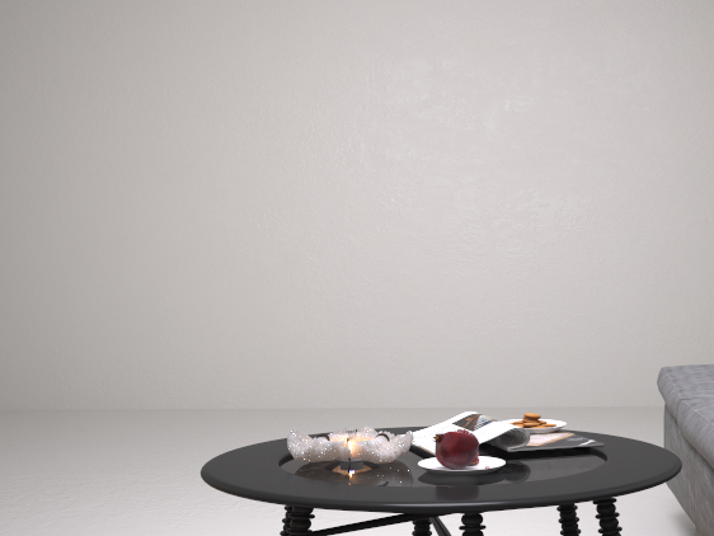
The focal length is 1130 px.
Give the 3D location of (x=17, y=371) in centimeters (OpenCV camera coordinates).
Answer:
(-210, 64, 740)

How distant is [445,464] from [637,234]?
16.5 feet

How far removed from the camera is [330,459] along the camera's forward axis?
2.22 metres

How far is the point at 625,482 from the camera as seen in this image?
193cm

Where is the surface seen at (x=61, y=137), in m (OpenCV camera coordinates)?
(-1.84, -0.82, 7.38)

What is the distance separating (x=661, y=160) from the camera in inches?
270

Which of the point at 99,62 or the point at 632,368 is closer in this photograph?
the point at 632,368

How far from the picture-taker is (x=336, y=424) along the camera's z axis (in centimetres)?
632

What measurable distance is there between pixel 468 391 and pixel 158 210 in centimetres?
225

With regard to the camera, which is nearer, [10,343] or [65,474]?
[65,474]

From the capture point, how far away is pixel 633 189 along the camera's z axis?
6.88 metres

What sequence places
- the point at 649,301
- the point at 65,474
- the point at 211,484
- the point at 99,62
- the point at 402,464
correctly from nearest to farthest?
the point at 211,484 → the point at 402,464 → the point at 65,474 → the point at 649,301 → the point at 99,62

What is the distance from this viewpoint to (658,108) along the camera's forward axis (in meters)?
6.86

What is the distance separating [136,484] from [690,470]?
2399 mm

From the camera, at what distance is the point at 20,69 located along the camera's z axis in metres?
7.42

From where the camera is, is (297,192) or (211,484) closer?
(211,484)

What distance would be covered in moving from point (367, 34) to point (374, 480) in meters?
5.38

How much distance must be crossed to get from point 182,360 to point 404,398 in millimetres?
1409

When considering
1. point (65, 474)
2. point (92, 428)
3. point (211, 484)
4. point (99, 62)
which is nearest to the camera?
point (211, 484)

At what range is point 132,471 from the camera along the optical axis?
4943 mm

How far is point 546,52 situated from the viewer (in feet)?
22.8

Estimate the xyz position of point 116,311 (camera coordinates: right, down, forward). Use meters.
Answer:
(-1.49, 0.27, 7.32)

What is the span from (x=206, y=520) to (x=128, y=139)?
12.8ft
